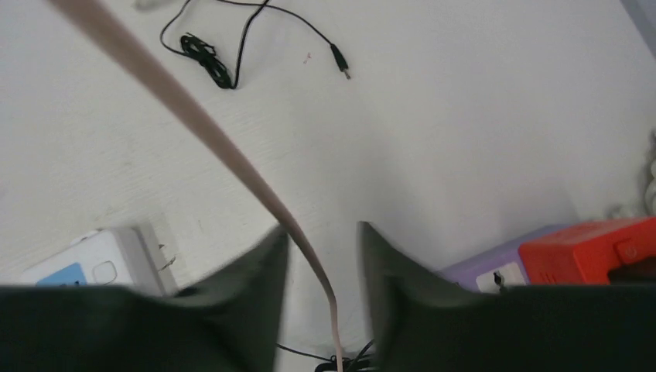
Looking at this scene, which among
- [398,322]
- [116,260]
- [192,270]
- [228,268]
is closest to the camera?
[398,322]

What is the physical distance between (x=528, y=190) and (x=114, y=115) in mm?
349

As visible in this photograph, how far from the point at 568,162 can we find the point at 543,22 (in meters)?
0.123

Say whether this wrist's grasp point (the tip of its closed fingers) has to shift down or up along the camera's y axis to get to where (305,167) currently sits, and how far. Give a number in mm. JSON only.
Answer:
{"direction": "up", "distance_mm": 36}

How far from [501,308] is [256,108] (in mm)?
274

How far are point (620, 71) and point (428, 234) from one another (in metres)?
0.211

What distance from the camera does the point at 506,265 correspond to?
22.2 centimetres

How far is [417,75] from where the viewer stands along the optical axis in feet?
0.922

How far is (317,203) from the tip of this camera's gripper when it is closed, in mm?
125

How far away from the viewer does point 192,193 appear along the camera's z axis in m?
0.278

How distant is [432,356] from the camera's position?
56 mm

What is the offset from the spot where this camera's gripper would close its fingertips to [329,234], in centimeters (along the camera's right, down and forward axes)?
(0.2, 1.9, 12.2)

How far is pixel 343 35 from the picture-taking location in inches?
11.40

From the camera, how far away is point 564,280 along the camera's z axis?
179mm

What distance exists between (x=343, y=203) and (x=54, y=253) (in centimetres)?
24.0

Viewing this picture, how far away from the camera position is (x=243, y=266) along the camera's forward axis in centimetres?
9.3

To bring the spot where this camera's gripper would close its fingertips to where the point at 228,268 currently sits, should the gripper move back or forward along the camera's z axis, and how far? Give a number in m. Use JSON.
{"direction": "back", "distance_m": 0.057}

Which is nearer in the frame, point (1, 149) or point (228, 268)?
point (228, 268)

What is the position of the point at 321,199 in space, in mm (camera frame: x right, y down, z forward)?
(-6, 9, 274)

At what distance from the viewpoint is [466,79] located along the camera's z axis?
278 millimetres

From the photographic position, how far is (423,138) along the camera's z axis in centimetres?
27.2

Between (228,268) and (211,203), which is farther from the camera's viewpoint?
(211,203)

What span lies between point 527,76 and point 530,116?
3.6 cm

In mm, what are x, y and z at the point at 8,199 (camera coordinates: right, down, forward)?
(-268, 9, 277)

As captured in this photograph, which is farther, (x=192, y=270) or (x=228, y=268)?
(x=192, y=270)

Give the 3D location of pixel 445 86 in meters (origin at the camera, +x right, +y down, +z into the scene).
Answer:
(0.098, -0.086, 0.278)

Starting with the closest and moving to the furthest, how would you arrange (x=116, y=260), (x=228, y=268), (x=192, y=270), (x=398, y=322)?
(x=398, y=322) → (x=228, y=268) → (x=116, y=260) → (x=192, y=270)
